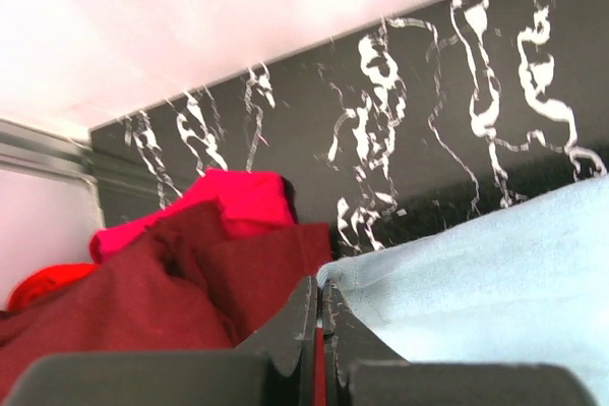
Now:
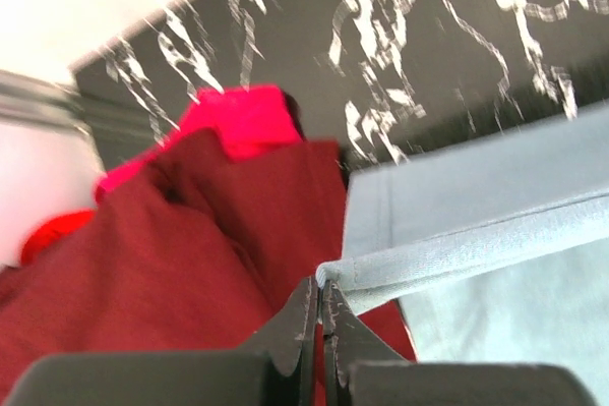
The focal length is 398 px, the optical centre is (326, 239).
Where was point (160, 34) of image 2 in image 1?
[179, 114]
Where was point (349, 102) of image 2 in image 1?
[341, 198]
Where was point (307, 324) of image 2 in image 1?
on the gripper
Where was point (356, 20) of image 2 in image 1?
[354, 130]
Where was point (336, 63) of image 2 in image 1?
[332, 161]
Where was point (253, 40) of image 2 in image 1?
[260, 129]
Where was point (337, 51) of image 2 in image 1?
[334, 151]
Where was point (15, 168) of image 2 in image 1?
[20, 215]
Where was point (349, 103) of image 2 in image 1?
[341, 198]
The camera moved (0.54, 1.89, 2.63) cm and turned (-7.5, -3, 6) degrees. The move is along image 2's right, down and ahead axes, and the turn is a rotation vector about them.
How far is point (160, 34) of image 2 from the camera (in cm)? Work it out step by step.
In image 1: (179, 114)
Lens distortion: small
With the camera's turn undone = (179, 114) rotated by (7.5, 3, -6) degrees = (180, 73)
Shift in y = 73 - 34 = 39 px
Pixels from centre = 73 - 239 = -166 px
Depth = (focal length · move down - pixels from centre · move ahead) / shift = (398 · 1.89 - (-166) · 2.63) / 39 = (752.22 - (-436.58)) / 39 = 1188.8 / 39 = 30.5 cm
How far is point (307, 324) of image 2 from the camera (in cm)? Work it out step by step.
In image 1: it moves with the camera, so can't triangulate
Depth by eye ≈ 9.8 cm
